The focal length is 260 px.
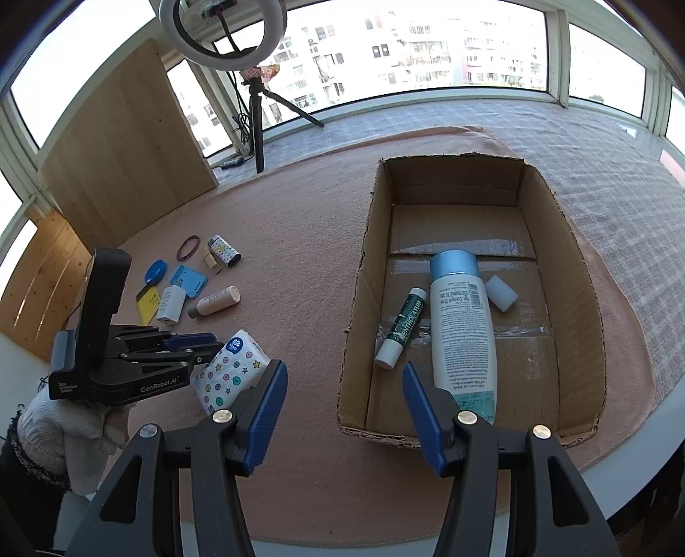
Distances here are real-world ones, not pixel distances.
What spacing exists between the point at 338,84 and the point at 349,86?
2.5 cm

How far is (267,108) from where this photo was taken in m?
0.496

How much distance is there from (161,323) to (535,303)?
0.447m

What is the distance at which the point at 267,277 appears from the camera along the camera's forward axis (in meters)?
0.293

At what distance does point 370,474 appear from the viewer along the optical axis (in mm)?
164

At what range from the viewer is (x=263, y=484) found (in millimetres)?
175

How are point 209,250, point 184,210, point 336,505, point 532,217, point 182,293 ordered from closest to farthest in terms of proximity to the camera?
point 336,505 < point 532,217 < point 182,293 < point 209,250 < point 184,210

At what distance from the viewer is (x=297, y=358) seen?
0.758 ft

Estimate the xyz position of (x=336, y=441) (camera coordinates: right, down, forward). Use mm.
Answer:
(-6, 112, 185)

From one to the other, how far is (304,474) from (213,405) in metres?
0.095

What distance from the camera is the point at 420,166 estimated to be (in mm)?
247

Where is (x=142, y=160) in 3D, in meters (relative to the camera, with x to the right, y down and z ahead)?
(-0.450, -0.306, 0.403)

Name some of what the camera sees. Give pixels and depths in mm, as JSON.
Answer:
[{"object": "blue cap", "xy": [454, 265], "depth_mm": 199}, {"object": "green lip balm tube", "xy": [402, 328], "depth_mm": 196}, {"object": "tissue pack", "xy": [231, 373], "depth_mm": 205}, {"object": "tripod", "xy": [256, 124], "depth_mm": 408}, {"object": "cardboard box", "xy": [359, 300], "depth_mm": 178}]

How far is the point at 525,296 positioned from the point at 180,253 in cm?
48.9

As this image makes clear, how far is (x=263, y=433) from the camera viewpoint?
0.257ft

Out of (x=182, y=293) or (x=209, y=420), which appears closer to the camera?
(x=209, y=420)

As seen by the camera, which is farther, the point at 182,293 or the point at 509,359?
the point at 182,293

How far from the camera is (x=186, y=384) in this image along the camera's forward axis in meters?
0.166
